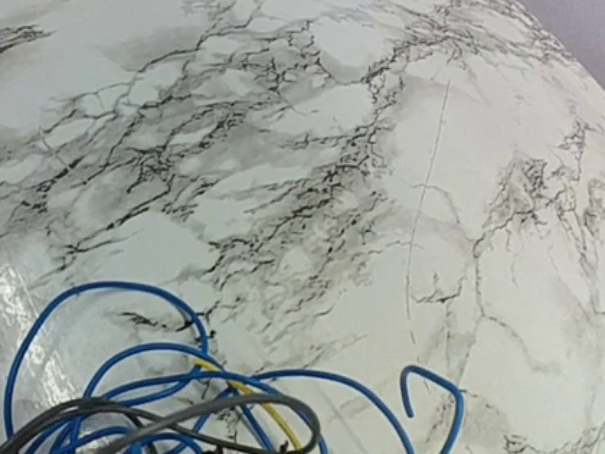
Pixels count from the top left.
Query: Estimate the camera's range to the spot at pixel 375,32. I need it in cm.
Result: 29.5 centimetres
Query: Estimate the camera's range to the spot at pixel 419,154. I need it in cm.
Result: 24.1 centimetres
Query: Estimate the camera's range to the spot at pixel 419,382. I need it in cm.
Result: 16.9 centimetres
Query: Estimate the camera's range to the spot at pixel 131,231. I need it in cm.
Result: 15.2 centimetres
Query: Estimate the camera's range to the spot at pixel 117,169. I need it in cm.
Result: 16.1 centimetres
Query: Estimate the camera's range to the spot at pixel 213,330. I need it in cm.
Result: 14.7 centimetres
